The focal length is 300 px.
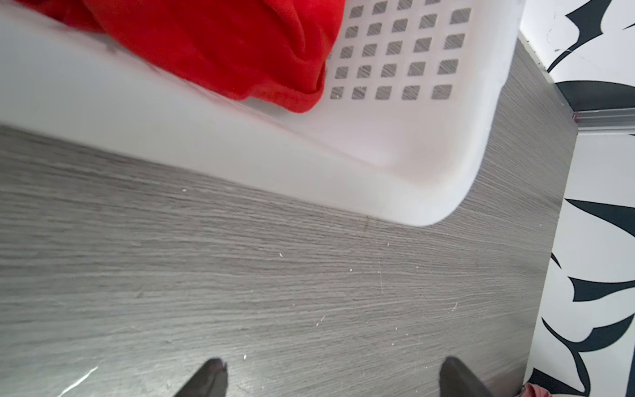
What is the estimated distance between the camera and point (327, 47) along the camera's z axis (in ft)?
0.493

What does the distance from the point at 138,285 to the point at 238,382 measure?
3.43 inches

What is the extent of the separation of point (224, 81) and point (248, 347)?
0.147m

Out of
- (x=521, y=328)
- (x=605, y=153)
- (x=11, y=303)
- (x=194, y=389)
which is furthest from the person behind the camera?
(x=605, y=153)

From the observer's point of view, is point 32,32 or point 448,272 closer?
point 32,32

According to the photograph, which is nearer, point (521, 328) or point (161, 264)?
point (161, 264)

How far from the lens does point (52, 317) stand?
13.2 cm

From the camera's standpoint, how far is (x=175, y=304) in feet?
0.526

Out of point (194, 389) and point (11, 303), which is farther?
point (11, 303)

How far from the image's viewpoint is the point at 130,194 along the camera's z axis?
143 millimetres

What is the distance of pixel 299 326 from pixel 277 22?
17.4 cm

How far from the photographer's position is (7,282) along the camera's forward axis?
123 millimetres

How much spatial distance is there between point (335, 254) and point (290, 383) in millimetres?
92

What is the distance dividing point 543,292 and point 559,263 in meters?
0.079

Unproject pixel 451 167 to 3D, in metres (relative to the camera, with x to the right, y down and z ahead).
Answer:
(0.051, -0.011, 0.112)

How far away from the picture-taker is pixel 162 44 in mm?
111

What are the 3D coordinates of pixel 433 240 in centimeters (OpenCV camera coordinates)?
(11.8, 3.9, 29.8)

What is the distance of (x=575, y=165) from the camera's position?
1.878 feet

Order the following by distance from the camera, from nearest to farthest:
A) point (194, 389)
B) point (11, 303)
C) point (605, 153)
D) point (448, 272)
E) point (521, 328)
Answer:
point (194, 389), point (11, 303), point (448, 272), point (521, 328), point (605, 153)

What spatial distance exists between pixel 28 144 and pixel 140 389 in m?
0.118

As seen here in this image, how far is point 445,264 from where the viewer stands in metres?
0.317

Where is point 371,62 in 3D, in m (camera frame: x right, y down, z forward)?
(0.027, -0.063, 0.149)

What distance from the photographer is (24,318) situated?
127mm
